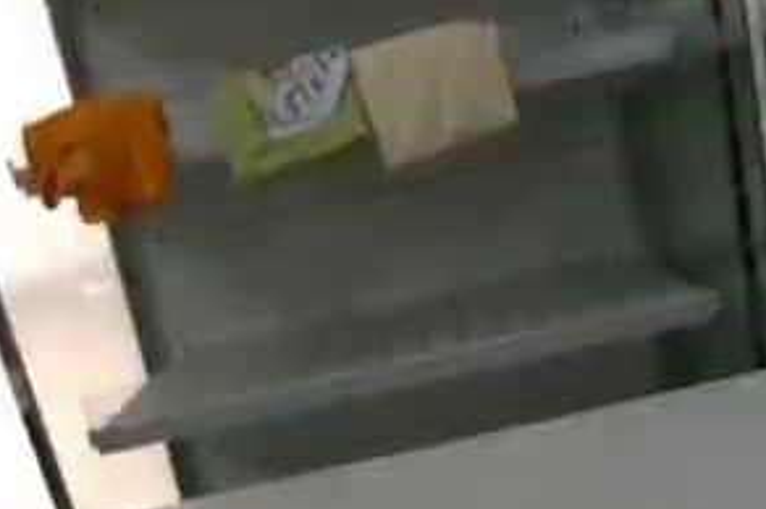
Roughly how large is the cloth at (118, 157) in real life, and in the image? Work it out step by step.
Real size ≈ 18.7 cm
Endpoints: (29, 168), (170, 152)
Apparent size = √((170 − 29)² + (168 − 152)²) = 142 px
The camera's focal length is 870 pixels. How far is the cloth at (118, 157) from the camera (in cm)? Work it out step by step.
Depth = focal length × real size / apparent size = 870 × 18.7 / 142 = 114.6 cm
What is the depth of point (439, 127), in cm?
114.0
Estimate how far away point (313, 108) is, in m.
1.13
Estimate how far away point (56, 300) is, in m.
1.74
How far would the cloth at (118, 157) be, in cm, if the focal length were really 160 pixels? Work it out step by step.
Depth = focal length × real size / apparent size = 160 × 18.7 / 142 = 21.1 cm
